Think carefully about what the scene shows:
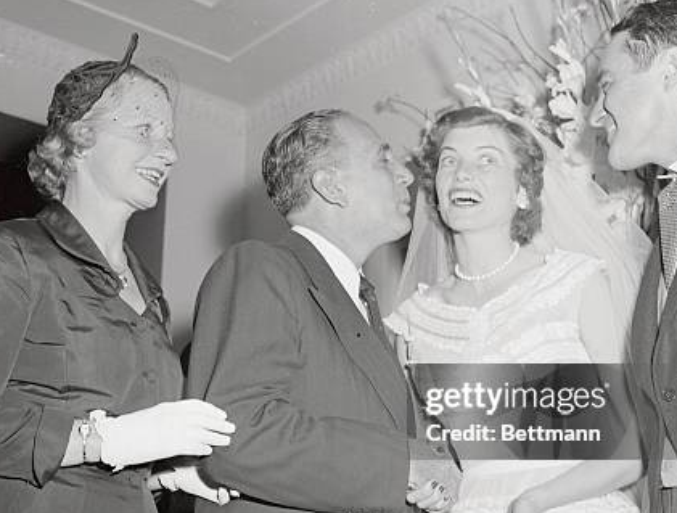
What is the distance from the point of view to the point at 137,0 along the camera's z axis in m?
1.78

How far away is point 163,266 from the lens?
67.9 inches

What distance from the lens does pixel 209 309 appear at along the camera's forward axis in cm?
168

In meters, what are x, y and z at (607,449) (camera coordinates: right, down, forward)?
(0.37, 0.26, 1.68)

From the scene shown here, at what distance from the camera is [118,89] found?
1.76 meters

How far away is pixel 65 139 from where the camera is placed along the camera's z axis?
1.74 meters

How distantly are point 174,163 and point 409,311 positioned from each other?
0.40 metres

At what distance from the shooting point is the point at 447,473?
1676mm

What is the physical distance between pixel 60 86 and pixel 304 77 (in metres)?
0.35

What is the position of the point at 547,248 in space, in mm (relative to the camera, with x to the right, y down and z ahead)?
(290, -11, 1715)

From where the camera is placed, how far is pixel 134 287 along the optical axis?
1719mm

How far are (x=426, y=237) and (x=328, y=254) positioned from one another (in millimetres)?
140

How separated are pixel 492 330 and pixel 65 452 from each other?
60 cm

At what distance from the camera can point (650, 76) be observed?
5.78 ft

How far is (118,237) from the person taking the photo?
1737 millimetres

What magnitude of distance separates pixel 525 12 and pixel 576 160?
231 mm

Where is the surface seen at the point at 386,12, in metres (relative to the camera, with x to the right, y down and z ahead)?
(0.07, -0.35, 1.79)

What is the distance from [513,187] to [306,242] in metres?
0.30
